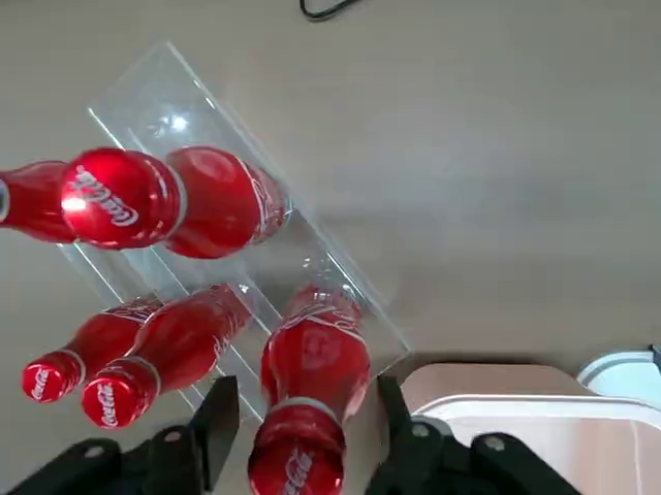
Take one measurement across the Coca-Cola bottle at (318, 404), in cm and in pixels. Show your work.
Physical size ~ 3.5 cm
Endpoints: (267, 398), (358, 410)
Apparent size = sqrt((358 - 267)**2 + (410 - 398)**2) = 92 px
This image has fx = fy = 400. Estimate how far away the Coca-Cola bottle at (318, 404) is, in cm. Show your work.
Distance = focal length * physical size / apparent size = 400 * 3.5 / 92 = 15.2 cm
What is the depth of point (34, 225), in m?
0.209
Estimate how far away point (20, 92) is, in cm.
43.3
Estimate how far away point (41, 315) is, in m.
0.459
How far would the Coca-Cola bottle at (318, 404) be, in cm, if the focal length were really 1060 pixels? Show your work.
Distance = focal length * physical size / apparent size = 1060 * 3.5 / 92 = 40.3 cm
